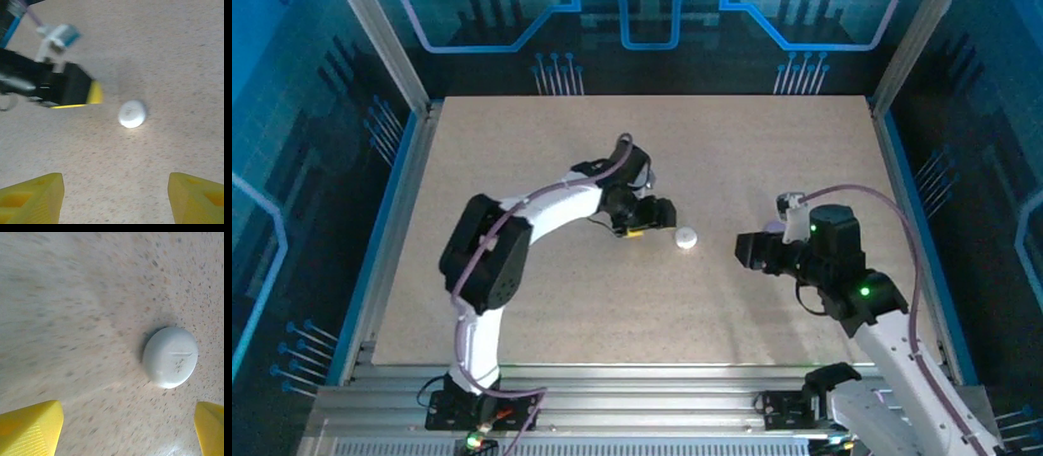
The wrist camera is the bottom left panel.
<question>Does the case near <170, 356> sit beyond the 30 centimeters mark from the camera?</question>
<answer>no</answer>
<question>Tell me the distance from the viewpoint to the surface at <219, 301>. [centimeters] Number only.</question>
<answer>16.8</answer>
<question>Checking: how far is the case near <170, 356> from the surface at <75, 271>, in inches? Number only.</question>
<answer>3.4</answer>
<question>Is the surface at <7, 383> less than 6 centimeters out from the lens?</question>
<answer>no</answer>
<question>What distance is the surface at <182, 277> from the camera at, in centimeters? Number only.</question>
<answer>14.2</answer>
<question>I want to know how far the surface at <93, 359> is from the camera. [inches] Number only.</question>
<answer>5.0</answer>
